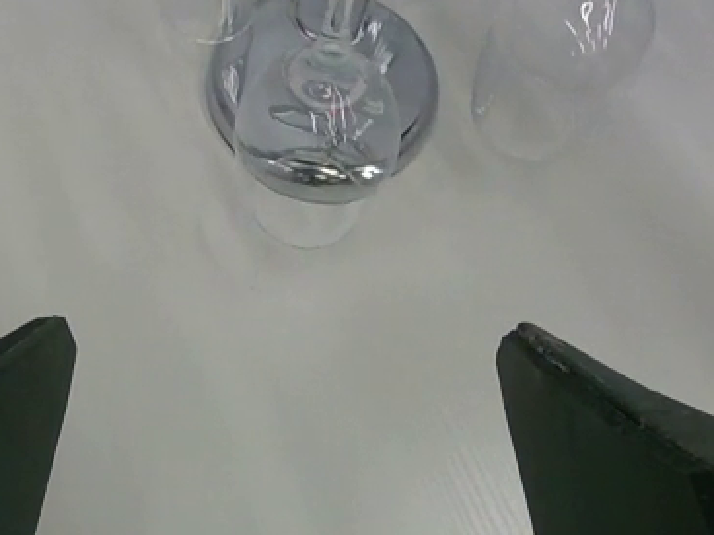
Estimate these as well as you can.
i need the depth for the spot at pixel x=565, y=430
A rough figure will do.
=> 12 centimeters.
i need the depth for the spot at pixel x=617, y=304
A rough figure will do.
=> 47 centimeters.
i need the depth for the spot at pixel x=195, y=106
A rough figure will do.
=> 47 centimeters.
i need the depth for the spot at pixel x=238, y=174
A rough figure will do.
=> 46 centimeters.
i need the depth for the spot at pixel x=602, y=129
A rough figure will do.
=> 51 centimeters.
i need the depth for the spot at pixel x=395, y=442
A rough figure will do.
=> 41 centimeters.
